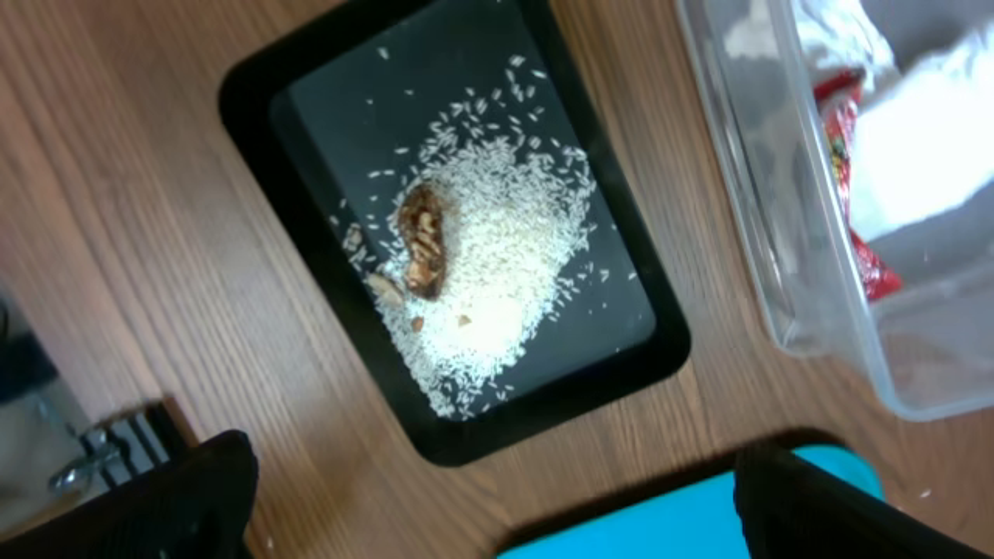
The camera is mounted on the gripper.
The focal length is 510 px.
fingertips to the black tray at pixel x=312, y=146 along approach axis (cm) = 25
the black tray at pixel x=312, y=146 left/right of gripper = left
